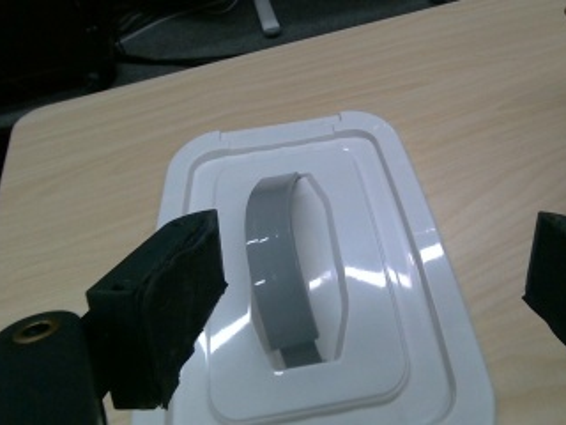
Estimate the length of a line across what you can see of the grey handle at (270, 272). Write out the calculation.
Physical size ≈ 2.4 cm
Opposite edges: (250, 275), (300, 269)
Size in pixels = sqrt((300 - 250)^2 + (275 - 269)^2) = 50 px
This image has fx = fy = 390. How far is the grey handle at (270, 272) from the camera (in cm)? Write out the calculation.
Depth = focal length * physical size / size in pixels = 390 * 2.4 / 50 = 18.7 cm
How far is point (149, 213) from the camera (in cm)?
26.4
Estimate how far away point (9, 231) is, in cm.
26.2
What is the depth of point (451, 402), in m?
0.18
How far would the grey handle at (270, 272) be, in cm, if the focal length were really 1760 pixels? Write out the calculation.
Depth = focal length * physical size / size in pixels = 1760 * 2.4 / 50 = 84.5 cm
